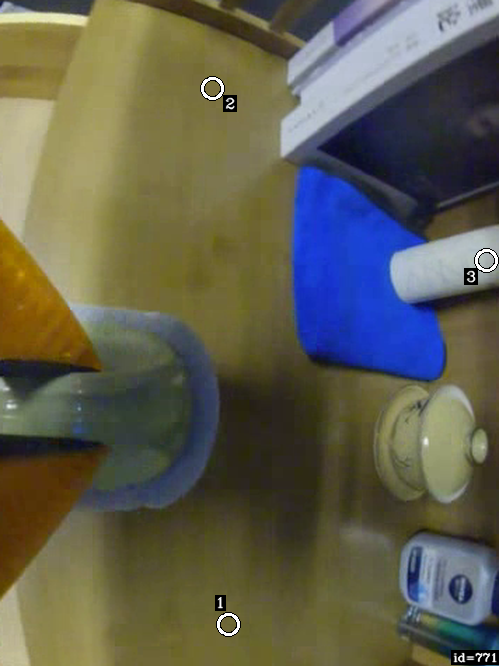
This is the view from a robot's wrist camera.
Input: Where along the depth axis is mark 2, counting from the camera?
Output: Its depth is about 29.5 cm.
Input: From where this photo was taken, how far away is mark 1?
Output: Estimated at 24.8 cm.
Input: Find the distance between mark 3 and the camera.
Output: Somewhere near 27.8 cm.
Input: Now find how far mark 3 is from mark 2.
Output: Around 24.8 cm.
